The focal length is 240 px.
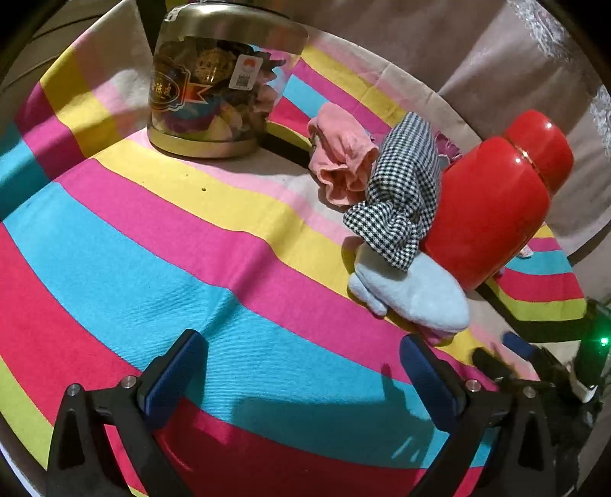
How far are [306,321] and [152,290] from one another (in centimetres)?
9.3

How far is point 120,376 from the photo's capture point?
0.261 feet

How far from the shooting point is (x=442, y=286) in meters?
0.18

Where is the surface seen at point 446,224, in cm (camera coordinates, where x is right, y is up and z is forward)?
(15.2, 3.8, 21.3)

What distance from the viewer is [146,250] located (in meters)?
0.12

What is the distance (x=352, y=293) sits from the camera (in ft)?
0.55

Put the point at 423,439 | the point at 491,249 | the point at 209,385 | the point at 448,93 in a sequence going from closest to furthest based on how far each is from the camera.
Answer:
the point at 209,385
the point at 423,439
the point at 491,249
the point at 448,93

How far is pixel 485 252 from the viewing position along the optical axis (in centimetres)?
19.3

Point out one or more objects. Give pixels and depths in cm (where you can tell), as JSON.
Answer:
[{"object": "pale blue fleece sock", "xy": [416, 291], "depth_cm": 16.6}, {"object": "crumpled salmon-pink cloth", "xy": [342, 157], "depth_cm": 19.2}, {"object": "beige curtain", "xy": [516, 77]}, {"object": "striped multicolour cloth", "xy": [172, 237], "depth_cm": 13.4}, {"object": "glossy red lidded jar", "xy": [497, 203], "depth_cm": 16.6}]

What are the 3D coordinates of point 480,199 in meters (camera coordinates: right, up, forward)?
(0.177, 0.060, 0.178)

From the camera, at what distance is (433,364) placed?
8.1 centimetres

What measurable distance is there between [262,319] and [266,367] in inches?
1.07

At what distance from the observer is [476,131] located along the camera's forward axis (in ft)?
1.07

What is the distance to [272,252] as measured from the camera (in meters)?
0.16

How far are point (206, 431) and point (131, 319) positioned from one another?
0.07m

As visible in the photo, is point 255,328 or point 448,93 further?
point 448,93

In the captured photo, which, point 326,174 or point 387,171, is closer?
point 387,171
